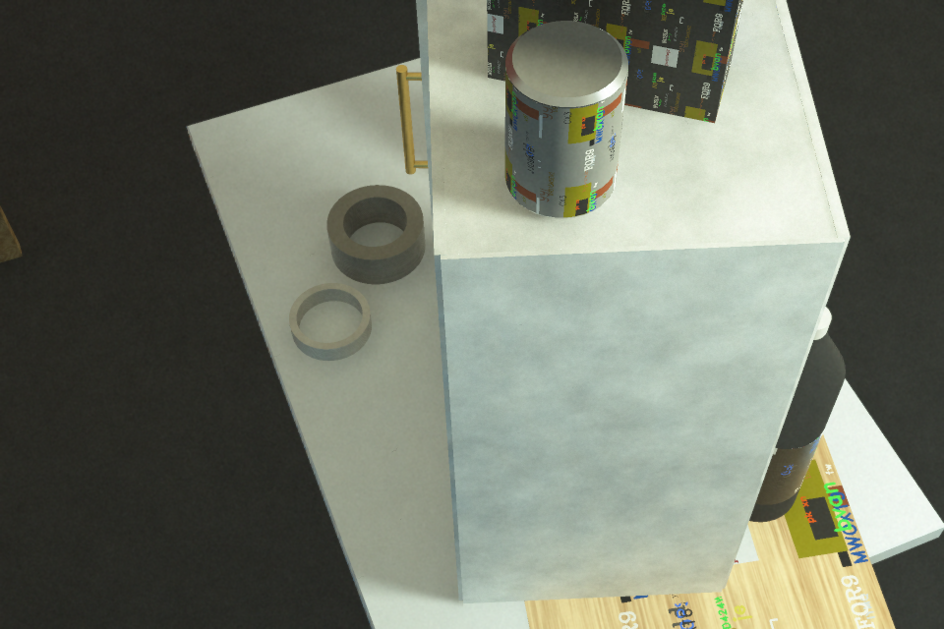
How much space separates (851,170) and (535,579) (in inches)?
59.54

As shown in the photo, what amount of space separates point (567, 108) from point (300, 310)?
0.78 meters

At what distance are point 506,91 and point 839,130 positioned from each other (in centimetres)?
191.6

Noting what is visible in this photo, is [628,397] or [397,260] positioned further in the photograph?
[397,260]

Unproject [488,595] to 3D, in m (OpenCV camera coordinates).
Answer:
(0.016, 0.279, 1.259)

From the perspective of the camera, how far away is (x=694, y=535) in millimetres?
1165

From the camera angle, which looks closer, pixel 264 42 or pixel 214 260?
pixel 214 260

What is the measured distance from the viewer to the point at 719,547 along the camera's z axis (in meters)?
1.19

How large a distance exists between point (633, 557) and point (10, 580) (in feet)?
3.99

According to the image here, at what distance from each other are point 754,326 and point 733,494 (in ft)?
0.85

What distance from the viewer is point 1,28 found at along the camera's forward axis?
9.042ft

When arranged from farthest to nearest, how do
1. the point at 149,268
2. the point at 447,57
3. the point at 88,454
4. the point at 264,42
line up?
the point at 264,42, the point at 149,268, the point at 88,454, the point at 447,57

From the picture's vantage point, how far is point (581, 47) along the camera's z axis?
2.511 feet

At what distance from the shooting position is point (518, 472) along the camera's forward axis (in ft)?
3.45

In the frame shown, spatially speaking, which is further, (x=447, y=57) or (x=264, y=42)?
(x=264, y=42)

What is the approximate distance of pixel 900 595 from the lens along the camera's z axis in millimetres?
1968

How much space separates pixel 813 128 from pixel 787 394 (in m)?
0.21

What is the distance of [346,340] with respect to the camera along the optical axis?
143.4cm

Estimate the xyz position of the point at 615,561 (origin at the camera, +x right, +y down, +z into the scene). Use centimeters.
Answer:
(13.6, 23.5, 120.6)

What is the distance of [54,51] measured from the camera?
8.896 feet

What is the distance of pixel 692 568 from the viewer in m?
1.23

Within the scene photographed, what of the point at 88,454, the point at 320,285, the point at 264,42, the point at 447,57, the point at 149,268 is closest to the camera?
the point at 447,57

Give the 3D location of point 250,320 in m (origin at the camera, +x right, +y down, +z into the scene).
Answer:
(-0.401, 0.012, 2.294)
